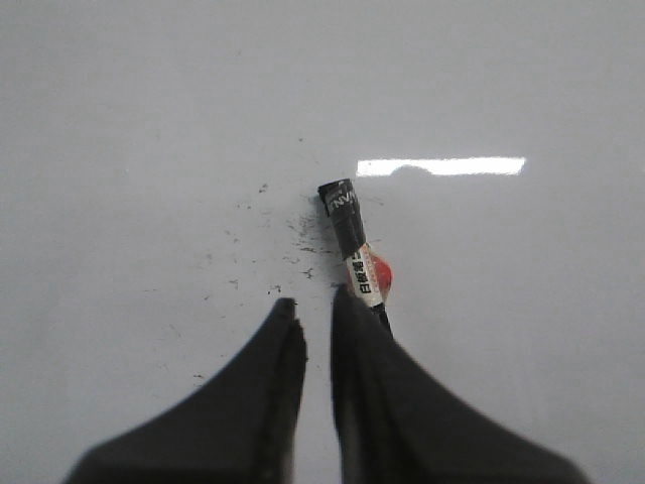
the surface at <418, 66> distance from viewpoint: 32.9 centimetres
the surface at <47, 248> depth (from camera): 33.9 centimetres
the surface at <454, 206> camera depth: 33.4 centimetres
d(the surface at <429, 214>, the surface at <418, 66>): 9.9 centimetres
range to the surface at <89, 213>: 33.7 centimetres
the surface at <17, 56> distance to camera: 33.3 centimetres
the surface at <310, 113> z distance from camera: 33.1 centimetres
